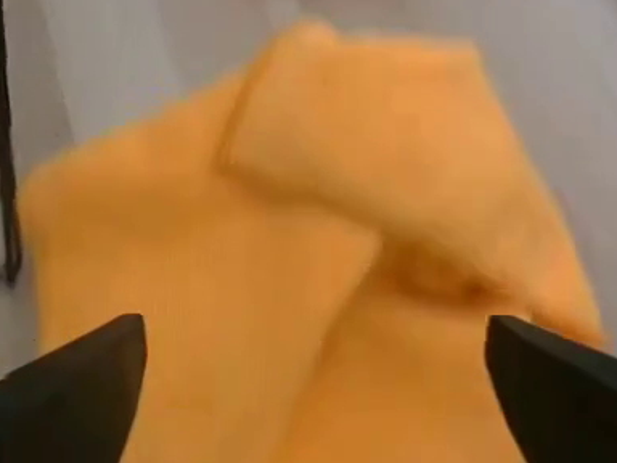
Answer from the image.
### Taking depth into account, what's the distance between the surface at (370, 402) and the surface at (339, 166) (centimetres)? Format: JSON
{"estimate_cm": 8.0}

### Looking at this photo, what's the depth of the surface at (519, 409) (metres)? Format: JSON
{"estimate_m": 0.095}

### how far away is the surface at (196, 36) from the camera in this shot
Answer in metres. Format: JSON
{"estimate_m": 0.215}

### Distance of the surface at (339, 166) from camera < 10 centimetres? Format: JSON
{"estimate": false}

